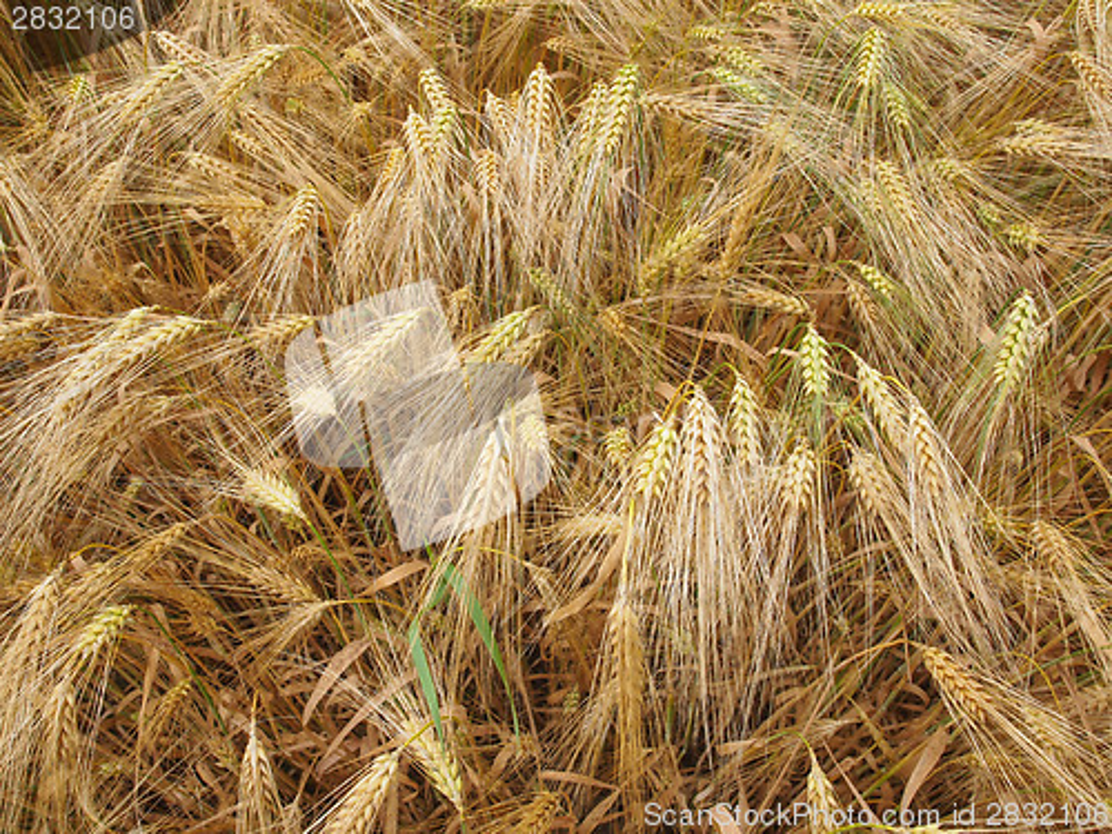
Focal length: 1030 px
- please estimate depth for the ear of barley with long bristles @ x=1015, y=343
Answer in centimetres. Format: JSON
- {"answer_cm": 75.7}
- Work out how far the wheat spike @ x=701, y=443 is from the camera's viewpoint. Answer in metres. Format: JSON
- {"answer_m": 0.666}
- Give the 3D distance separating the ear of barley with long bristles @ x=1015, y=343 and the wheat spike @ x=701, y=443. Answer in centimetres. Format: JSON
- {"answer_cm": 27.0}
